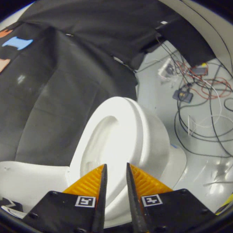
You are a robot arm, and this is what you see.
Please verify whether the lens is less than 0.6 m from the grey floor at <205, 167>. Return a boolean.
True

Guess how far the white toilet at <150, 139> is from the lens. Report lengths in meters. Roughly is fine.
Roughly 0.16 m from the viewpoint.

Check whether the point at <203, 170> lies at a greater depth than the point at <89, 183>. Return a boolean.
True

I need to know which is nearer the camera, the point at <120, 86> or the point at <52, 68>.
The point at <52, 68> is closer to the camera.

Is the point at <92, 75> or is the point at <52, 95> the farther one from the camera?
The point at <92, 75> is deeper.

